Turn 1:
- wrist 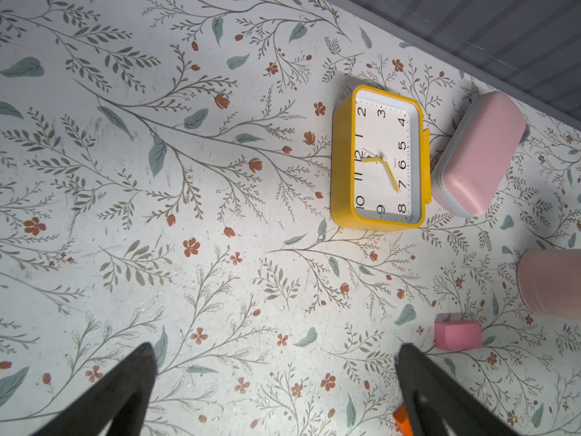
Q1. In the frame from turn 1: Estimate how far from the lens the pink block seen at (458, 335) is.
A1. 30.7 cm

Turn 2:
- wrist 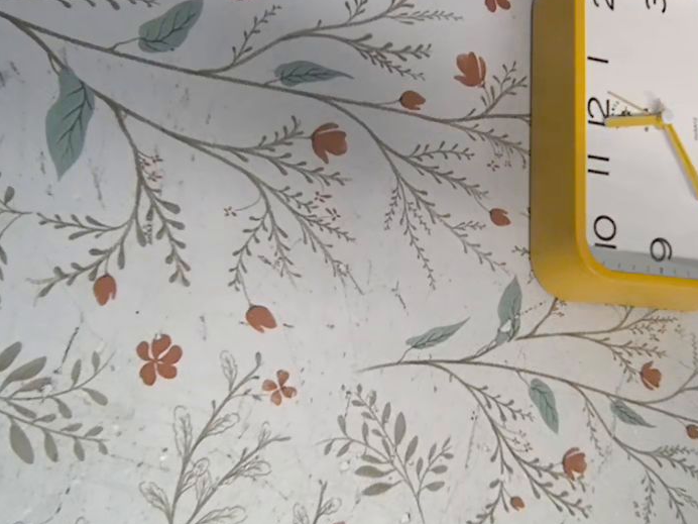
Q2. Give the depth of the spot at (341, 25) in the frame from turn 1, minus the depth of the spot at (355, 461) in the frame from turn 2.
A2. 6.2 cm

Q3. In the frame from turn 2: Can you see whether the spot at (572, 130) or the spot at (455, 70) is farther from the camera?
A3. the spot at (455, 70)

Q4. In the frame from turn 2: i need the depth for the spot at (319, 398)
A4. 26.8 cm

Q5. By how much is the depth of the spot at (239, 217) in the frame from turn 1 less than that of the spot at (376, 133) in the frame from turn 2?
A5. 3.8 cm

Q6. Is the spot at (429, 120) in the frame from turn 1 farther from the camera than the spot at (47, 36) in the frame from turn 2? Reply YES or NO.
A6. YES

